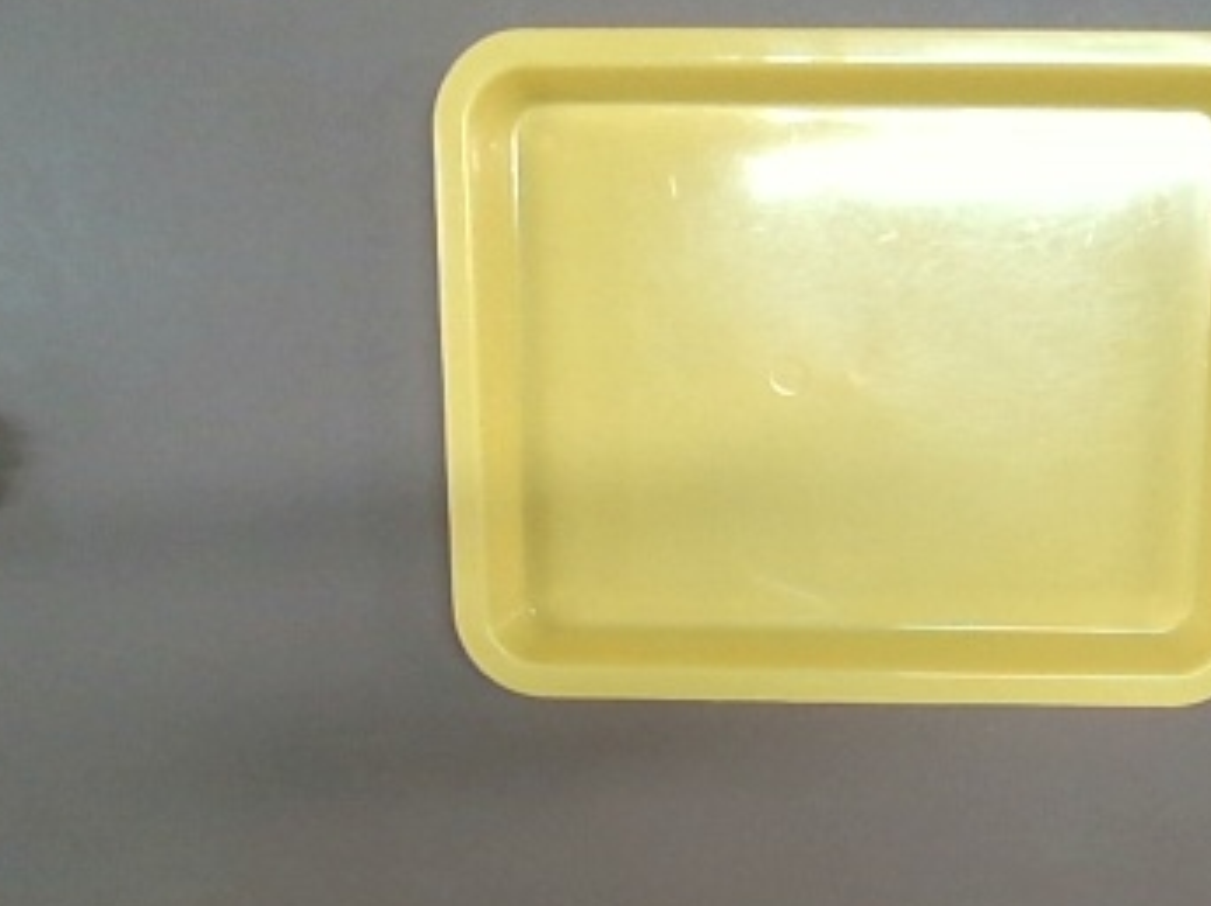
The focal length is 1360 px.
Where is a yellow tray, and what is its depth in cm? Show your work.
Pixel: (869, 344)
Edge pixels: (867, 697), (872, 33)
Apparent span = √((872 − 867)² + (697 − 33)²) = 664 px
Physical span ≈ 25.9 cm
Distance from the camera = focal length × physical span ÷ apparent span = 1360 × 25.9 ÷ 664 = 53.0 cm
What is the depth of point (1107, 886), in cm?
59.6
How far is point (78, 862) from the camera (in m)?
0.61
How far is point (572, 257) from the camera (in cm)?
55.1
